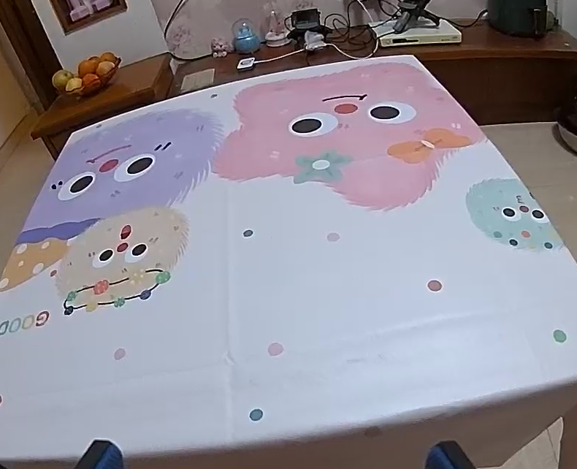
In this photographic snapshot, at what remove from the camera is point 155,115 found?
748 millimetres

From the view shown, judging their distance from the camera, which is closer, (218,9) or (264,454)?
(264,454)

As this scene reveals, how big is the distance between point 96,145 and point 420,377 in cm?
65.4

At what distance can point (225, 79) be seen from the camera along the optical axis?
1.587m

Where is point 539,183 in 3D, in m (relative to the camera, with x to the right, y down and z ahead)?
(0.899, -0.222, 1.436)

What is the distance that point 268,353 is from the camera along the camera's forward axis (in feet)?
1.164

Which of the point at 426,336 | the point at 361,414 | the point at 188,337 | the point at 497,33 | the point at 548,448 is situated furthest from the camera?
the point at 497,33

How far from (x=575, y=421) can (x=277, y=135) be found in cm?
49.7

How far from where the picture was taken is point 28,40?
2.785m

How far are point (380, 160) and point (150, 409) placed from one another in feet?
1.227

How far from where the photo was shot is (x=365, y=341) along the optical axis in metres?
0.346

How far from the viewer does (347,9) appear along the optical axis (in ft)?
5.722

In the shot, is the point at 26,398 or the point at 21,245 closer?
the point at 26,398

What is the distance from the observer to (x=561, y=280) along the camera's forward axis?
353 millimetres

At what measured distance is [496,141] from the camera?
5.420ft

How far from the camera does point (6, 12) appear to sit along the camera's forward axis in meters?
2.545

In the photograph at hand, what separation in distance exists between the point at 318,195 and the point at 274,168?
0.083 meters

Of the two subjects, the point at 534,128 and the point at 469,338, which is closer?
the point at 469,338

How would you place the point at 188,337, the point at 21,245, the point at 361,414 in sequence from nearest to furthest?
1. the point at 361,414
2. the point at 188,337
3. the point at 21,245

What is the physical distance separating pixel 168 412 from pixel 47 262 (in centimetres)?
29.6

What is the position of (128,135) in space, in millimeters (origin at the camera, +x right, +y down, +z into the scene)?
(-267, -177, 717)

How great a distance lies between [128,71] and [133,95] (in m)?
0.283

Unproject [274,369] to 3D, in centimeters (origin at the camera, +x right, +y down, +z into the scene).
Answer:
(-1.1, 10.6, 34.3)
